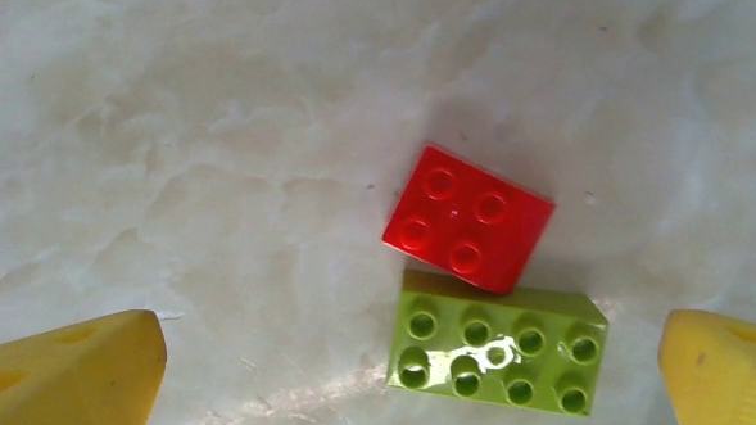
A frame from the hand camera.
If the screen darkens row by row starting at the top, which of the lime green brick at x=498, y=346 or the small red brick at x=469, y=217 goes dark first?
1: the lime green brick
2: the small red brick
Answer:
2: the small red brick
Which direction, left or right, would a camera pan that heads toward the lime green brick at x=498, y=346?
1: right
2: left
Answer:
1: right
